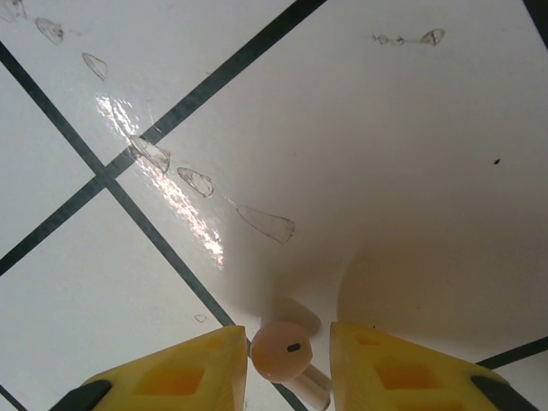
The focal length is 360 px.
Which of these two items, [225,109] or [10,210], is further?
[10,210]

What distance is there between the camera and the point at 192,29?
7.9 centimetres

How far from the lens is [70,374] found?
0.126m

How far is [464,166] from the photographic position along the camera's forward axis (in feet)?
0.255

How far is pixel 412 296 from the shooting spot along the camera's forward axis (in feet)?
0.297

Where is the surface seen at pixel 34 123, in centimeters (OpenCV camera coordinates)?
(-6.3, -2.2, 9.4)

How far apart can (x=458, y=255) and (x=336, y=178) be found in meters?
0.035

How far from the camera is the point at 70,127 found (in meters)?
0.093

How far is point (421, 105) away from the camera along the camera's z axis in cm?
7.5

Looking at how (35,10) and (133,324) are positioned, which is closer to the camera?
(35,10)

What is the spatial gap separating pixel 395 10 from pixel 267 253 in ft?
0.205

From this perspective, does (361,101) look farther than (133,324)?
No

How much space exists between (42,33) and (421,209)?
9.9 cm

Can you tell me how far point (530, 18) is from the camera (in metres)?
0.067

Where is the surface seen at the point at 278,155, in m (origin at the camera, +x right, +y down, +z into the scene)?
(0.001, -0.012, 0.085)

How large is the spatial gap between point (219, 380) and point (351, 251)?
4.4 centimetres

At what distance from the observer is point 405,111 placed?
7.6cm

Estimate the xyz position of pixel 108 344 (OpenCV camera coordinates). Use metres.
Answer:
(-0.055, 0.046, 0.117)

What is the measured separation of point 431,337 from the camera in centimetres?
9.4

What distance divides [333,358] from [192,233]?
48mm

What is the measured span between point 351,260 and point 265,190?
1.12 inches
